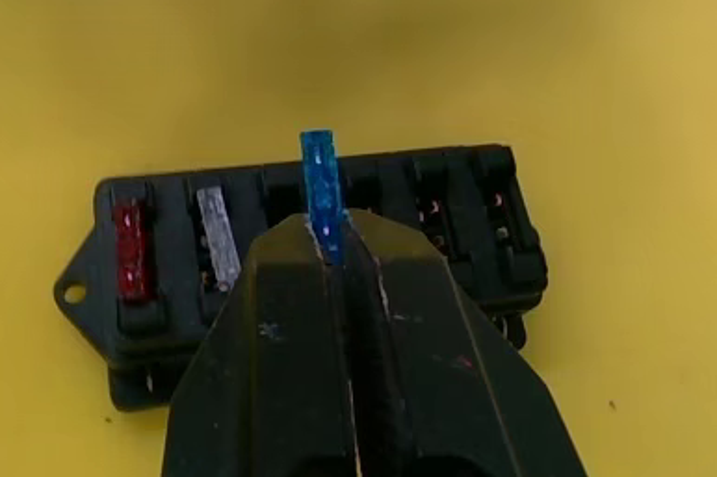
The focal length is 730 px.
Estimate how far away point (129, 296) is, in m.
0.14
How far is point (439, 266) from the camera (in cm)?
7.5
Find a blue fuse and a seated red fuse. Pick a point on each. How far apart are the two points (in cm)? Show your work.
Blue fuse: at (320, 162), depth ≈ 11.0 cm
Seated red fuse: at (134, 270), depth ≈ 14.0 cm
Difference in the image plane ≈ 3.9 cm
Depth difference = 14.0 − 11.0 = 3.0 cm
Total distance = √(difference in the image plane² + depth difference²) = √(3.9² + 3.0²) = 4.9 cm
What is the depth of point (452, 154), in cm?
15.9
